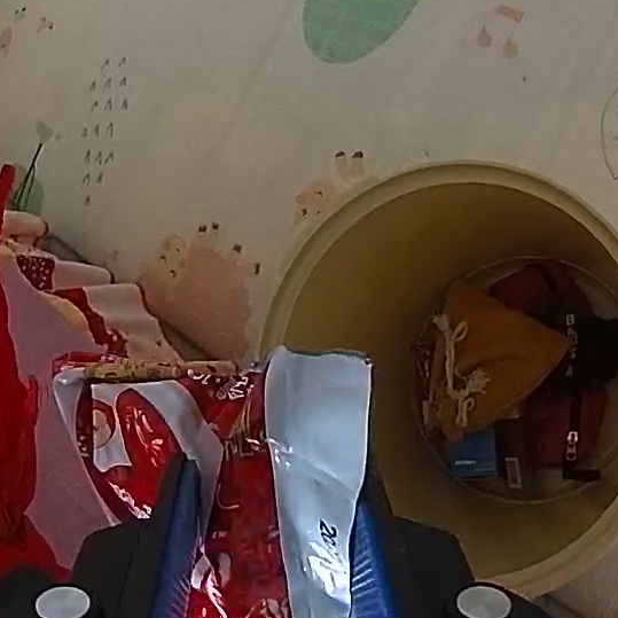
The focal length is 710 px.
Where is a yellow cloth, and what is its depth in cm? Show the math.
Pixel: (492, 356)
Edge pixels: (444, 437), (514, 311)
Apparent size = sqrt((514 - 444)^2 + (437 - 311)^2) = 144 px
Actual size ≈ 12.9 cm
Distance = focal length * actual size / apparent size = 710 * 12.9 / 144 = 63.6 cm
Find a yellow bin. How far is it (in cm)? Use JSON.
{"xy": [370, 273], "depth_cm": 55.8}
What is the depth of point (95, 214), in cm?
99.2
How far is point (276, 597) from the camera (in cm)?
12.0
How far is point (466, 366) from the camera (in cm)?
60.1
